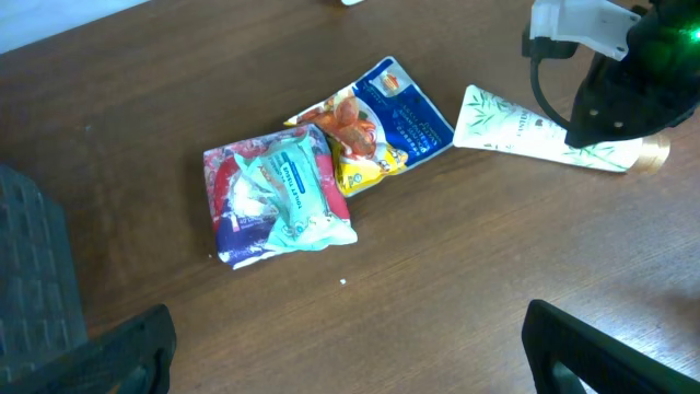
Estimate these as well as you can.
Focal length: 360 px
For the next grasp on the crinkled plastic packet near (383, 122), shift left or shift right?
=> Right
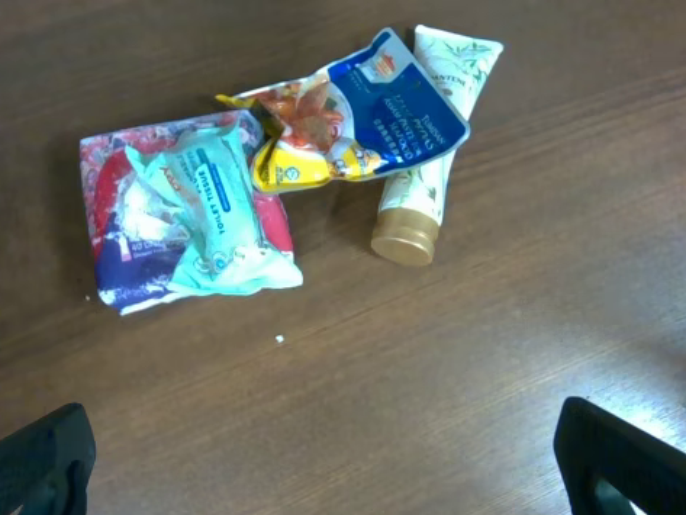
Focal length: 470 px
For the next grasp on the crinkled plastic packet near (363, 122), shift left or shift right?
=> Right
